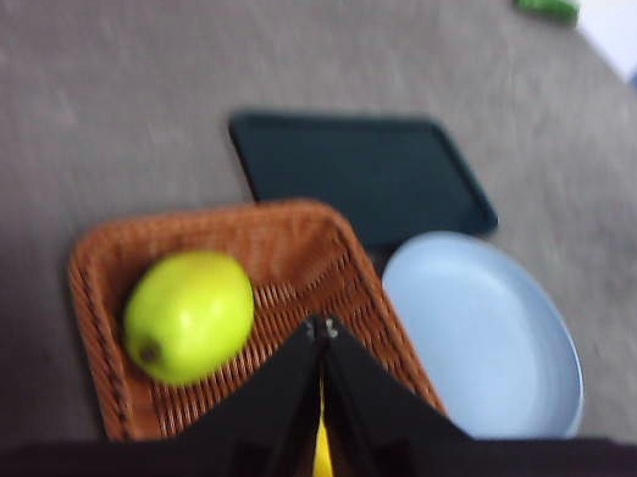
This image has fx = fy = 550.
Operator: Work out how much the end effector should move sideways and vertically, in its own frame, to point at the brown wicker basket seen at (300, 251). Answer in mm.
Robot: Shift 17 mm to the left and 100 mm down.
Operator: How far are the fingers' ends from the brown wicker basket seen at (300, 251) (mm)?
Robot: 304 mm.
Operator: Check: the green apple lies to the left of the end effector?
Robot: Yes
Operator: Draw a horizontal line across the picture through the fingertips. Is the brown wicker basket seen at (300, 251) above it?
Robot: Yes.
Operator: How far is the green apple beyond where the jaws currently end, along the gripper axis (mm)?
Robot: 162 mm from the fingertips.
